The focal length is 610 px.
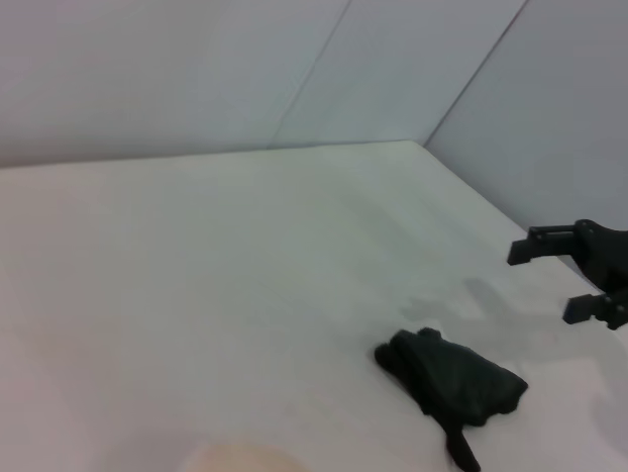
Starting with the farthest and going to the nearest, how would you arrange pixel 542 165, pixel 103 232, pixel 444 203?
pixel 542 165 > pixel 444 203 > pixel 103 232

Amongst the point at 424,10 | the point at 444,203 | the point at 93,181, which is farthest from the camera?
the point at 444,203

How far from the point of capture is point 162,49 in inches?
18.17

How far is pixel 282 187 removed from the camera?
60.4 cm

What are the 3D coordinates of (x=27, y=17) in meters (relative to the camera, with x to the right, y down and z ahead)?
(-0.172, -0.132, 0.373)

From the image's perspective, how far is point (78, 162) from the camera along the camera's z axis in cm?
48.7

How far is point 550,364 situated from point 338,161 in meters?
0.317

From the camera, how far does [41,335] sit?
0.333 metres

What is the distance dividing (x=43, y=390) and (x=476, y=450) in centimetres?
29.8

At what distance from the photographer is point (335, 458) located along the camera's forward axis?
1.229ft

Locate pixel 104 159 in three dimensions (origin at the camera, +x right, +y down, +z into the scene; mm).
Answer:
(-171, -63, 503)

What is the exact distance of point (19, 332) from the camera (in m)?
0.328

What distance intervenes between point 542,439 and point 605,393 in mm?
160

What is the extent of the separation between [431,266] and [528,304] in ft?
0.442

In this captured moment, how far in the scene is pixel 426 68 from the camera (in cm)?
78.5

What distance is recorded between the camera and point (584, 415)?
22.40 inches

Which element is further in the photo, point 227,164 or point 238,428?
point 227,164

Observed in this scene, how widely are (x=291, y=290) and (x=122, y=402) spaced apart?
182 mm

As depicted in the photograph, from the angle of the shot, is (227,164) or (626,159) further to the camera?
(626,159)

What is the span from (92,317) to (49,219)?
0.278 ft

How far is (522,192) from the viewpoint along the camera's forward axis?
897 millimetres

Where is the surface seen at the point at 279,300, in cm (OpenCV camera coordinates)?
(-2.6, 4.9, 46.3)

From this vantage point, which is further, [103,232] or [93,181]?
[93,181]
